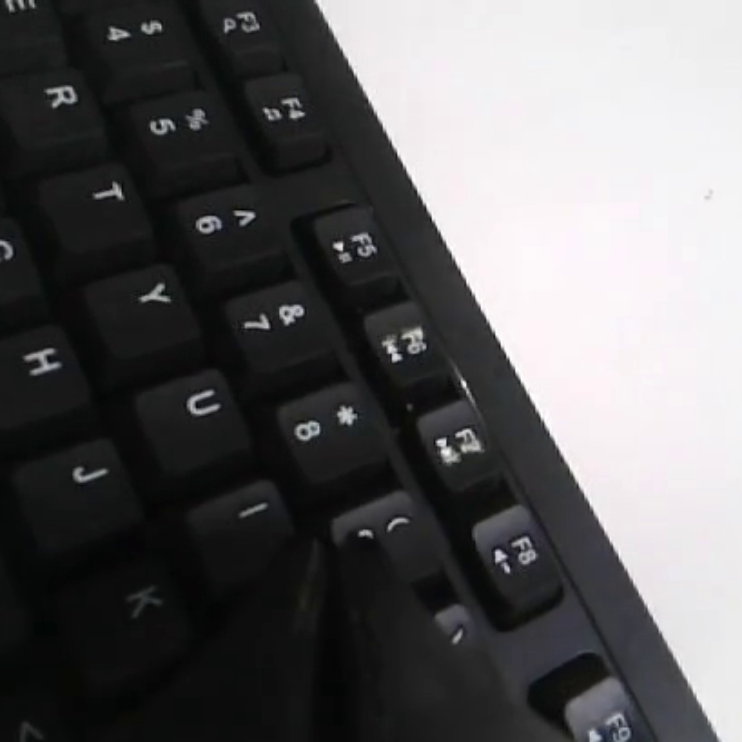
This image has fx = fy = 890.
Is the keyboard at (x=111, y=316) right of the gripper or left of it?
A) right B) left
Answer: B
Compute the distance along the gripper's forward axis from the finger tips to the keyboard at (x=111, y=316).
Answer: 0.030 m
